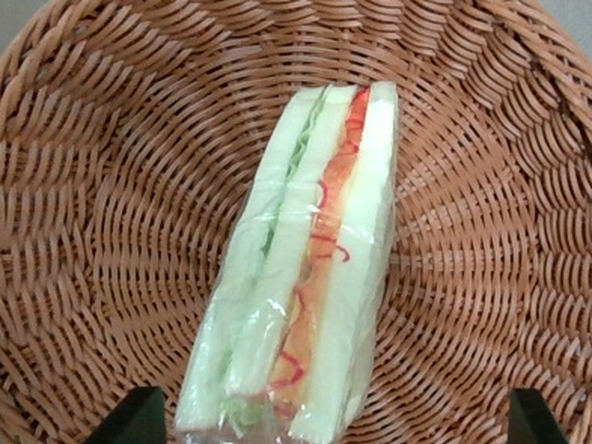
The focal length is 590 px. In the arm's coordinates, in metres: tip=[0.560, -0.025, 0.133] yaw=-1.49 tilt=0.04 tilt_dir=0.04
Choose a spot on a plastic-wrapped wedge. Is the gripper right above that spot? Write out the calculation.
Plastic-wrapped wedge: pixel (311, 292)
Spot straight below the gripper: (344, 377)
Offset right in the picture ≈ -0.011 m
Offset up in the picture ≈ 0.022 m
Picture right, in the arm's axes = (cos(yaw), sin(yaw)) = (cos(-1.49), sin(-1.49)) = (0.081, -0.997)
Picture up, in the arm's axes = (-sin(yaw), cos(yaw)) = (0.997, 0.081)
Move = offset right · picture right + offset up · picture up = -0.011 · (0.081, -0.997) + 0.022 · (0.997, 0.081) = (0.021, 0.013) m
Goal = tip + move = (0.560, -0.025) + (0.021, 0.013) = (0.581, -0.012) m
Distance to move = √(0.021² + 0.013²) = 0.025 m
Lined up (within 0.02 m)? 0.025 ≥ 0.02, so no
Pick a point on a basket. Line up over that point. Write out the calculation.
Basket: pixel (530, 142)
Spot straight below the gripper: (344, 377)
Offset right in the picture ≈ 0.079 m
Offset up in the picture ≈ 0.069 m
Picture right, in the arm's axes = (cos(yaw), sin(yaw)) = (cos(-1.49), sin(-1.49)) = (0.081, -0.997)
Picture up, in the arm's axes = (-sin(yaw), cos(yaw)) = (0.997, 0.081)
Move = offset right · picture right + offset up · picture up = 0.079 · (0.081, -0.997) + 0.069 · (0.997, 0.081) = (0.075, -0.073) m
Goal = tip + move = (0.560, -0.025) + (0.075, -0.073) = (0.635, -0.098) m
Distance to move = √(0.075² + (-0.073)²) = 0.105 m
Lined up before the move (within 0.02 m)? 0.105 ≥ 0.02, so no
